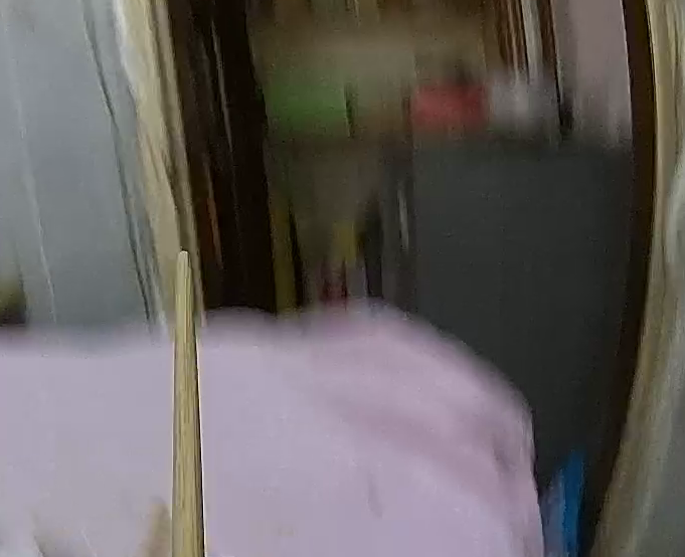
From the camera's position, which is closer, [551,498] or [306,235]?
[551,498]

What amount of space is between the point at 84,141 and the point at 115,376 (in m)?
0.449

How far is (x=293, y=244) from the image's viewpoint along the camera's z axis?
2003mm

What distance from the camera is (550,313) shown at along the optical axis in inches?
47.16

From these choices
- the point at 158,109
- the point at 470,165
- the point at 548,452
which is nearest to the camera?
the point at 158,109

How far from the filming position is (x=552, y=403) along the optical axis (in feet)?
4.076

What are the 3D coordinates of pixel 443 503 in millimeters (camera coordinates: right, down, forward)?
(55, 110, 299)

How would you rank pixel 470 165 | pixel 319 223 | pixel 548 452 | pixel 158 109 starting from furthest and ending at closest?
1. pixel 319 223
2. pixel 548 452
3. pixel 470 165
4. pixel 158 109

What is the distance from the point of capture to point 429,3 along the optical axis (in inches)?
76.15

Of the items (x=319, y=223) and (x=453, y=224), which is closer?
(x=453, y=224)

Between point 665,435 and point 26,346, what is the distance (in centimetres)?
87.4

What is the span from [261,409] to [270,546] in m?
0.130

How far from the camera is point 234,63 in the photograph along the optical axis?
1571 millimetres

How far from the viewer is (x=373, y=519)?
288 millimetres

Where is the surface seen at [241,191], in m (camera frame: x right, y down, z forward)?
(-0.248, -0.225, 1.567)

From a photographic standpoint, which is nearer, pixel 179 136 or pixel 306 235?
pixel 179 136

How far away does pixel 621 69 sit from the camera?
48.90 inches

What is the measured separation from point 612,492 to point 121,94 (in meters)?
0.974

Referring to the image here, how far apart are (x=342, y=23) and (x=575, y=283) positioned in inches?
47.90

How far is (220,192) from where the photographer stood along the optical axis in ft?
4.864

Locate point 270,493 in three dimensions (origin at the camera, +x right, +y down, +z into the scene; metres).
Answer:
(-0.037, 0.113, 0.313)

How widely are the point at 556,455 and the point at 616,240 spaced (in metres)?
0.471

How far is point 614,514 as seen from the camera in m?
0.938
